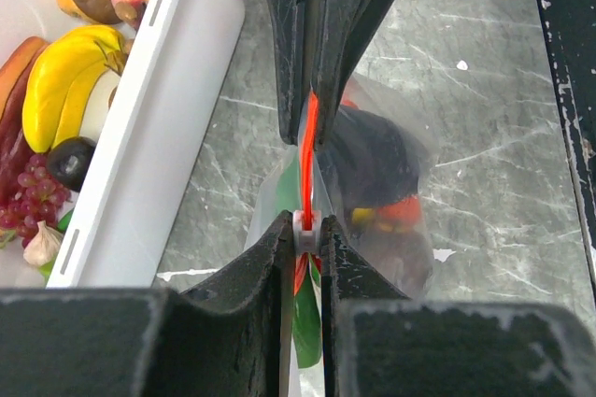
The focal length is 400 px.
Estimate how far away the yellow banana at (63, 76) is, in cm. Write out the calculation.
True span ≈ 15.5 cm
Endpoints: (23, 129), (104, 25)
Span in the image = sqrt((104 - 23)^2 + (129 - 25)^2) = 132 px
Depth = focal length * true span / span in the image = 400 * 15.5 / 132 = 47.0 cm
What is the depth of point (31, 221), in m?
0.476
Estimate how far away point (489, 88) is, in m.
0.369
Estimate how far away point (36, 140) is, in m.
0.472
